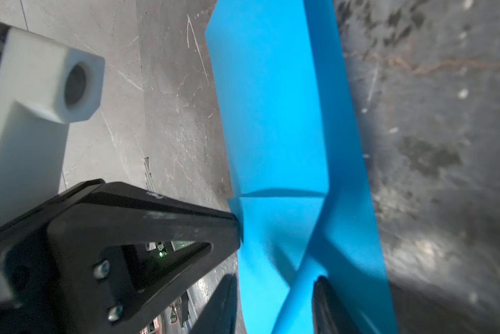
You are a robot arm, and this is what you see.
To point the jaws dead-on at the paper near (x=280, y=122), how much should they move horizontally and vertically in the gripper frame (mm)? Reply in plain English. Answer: 4 mm to the right and 53 mm up to line up with the paper near (x=280, y=122).
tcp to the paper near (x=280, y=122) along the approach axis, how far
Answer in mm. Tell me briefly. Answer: About 31 mm along the axis.
